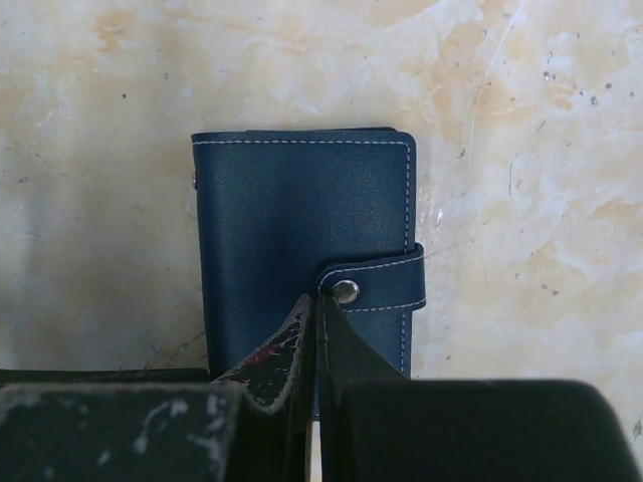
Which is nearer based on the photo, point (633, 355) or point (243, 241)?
point (243, 241)

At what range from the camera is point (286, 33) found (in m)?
0.155

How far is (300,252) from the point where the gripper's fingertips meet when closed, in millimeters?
19

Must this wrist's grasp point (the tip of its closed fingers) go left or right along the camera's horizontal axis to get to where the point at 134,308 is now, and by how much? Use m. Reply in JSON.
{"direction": "left", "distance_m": 0.071}

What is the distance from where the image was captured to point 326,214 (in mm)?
153

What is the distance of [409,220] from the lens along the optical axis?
0.155 m

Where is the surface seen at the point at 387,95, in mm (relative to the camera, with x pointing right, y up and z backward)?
(24, 53, -160)

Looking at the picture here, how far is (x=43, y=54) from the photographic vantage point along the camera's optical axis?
15.3cm

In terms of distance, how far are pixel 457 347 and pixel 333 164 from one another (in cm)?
9.1

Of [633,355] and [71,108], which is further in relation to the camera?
[633,355]

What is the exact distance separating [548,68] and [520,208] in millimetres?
53

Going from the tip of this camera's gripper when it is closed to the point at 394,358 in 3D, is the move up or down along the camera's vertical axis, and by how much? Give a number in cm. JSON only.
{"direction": "down", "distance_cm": 2.3}

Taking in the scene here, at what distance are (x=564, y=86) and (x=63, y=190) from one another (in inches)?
7.50

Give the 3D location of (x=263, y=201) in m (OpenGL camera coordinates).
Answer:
(-0.020, 0.014, -0.152)

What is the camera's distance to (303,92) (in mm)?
158

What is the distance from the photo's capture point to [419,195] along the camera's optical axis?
0.166 metres

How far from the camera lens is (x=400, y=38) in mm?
157

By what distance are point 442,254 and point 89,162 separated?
0.136 metres

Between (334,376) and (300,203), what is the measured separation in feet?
0.267

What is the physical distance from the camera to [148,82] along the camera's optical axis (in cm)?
15.6

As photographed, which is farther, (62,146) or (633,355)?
(633,355)

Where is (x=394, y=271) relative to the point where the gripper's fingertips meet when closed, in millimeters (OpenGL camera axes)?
(26, 11, -4)

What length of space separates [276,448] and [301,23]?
0.146m

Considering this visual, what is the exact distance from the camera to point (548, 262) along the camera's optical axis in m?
0.172

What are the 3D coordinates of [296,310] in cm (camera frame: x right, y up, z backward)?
(-0.7, -2.1, -12.8)
